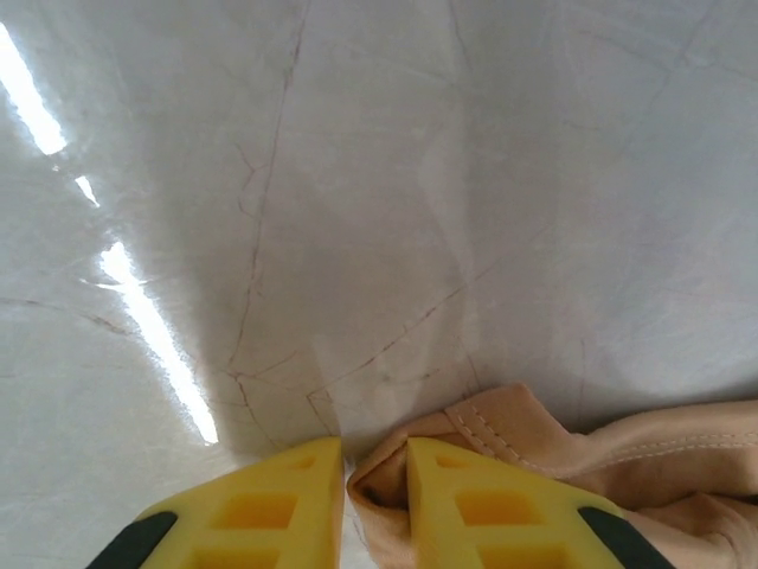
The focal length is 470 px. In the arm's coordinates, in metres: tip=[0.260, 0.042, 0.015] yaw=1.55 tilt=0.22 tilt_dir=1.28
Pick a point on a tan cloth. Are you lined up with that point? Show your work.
Tan cloth: at (680, 467)
Going straight down, the gripper lands at: (376, 462)
Error right in the image: about 0.070 m
Error up in the image: about -0.013 m
Image right, in the arm's axes = (cos(yaw), sin(yaw)) = (cos(1.55), sin(1.55)) = (0.021, 1.000)
Image up, in the arm's axes = (-sin(yaw), cos(yaw)) = (-1.000, 0.021)
Move = error right * image right + error up * image up = 0.070 * (0.021, 1.000) + (-0.013) * (-1.000, 0.021) = (0.014, 0.070) m
Target = tip + move = (0.260, 0.042) + (0.014, 0.070) = (0.274, 0.112) m
Distance to move = sqrt(0.014^2 + 0.070^2) = 0.071 m
Lined up (within 0.02 m)? 0.071 >= 0.02, so no
